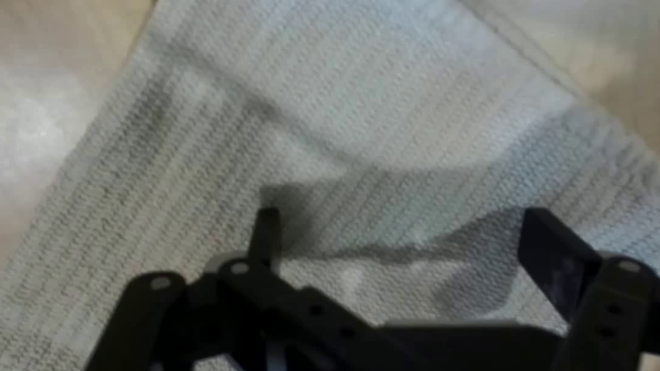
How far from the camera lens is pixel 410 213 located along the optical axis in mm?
163

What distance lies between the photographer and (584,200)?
165 millimetres

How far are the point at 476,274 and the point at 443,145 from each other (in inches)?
2.09

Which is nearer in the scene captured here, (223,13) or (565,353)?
(565,353)

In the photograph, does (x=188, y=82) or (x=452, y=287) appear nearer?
(x=188, y=82)

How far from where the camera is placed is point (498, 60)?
0.149 meters

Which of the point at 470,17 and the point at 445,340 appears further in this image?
the point at 470,17

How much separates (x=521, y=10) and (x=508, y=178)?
2.29 inches

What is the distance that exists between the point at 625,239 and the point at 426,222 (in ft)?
0.249

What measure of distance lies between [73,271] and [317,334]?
119mm

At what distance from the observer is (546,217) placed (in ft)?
0.491

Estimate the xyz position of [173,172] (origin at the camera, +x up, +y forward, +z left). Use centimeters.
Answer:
(0.5, 15.3, 5.4)

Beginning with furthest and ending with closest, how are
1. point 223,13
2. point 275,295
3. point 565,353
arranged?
point 223,13
point 275,295
point 565,353

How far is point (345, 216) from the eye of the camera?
0.533ft

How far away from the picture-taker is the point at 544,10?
6.08 inches

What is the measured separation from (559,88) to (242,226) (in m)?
0.119

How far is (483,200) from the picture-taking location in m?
0.165

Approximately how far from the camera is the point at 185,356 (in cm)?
11.1

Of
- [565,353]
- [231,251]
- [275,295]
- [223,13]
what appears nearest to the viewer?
[565,353]

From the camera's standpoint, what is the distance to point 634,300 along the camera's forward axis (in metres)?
0.098

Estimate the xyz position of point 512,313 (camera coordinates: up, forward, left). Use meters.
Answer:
(-0.051, 0.179, -0.072)

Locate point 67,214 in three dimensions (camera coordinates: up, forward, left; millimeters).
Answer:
(-10, 156, 93)

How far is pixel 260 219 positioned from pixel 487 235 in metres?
0.085
